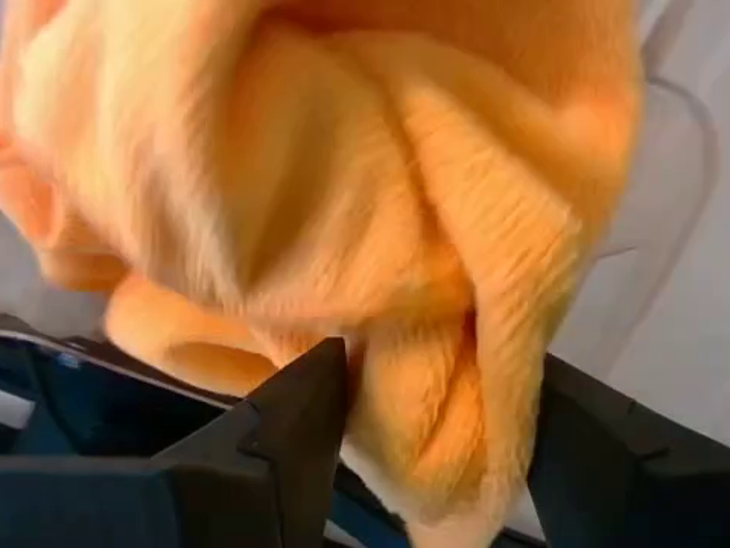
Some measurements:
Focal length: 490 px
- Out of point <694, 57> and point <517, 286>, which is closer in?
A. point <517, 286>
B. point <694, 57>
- A
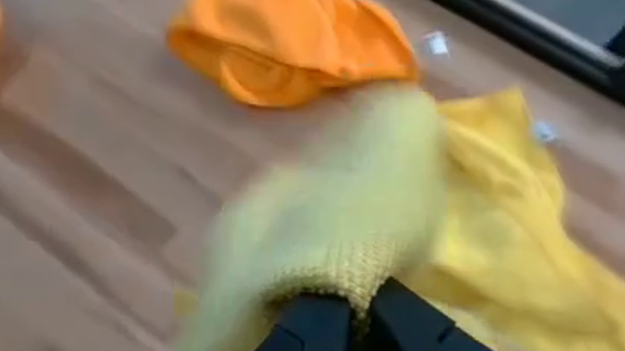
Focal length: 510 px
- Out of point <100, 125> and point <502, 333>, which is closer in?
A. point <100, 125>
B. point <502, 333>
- B
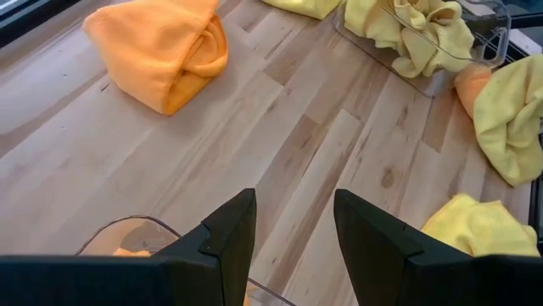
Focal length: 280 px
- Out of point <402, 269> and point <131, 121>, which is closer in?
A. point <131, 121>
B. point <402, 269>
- B
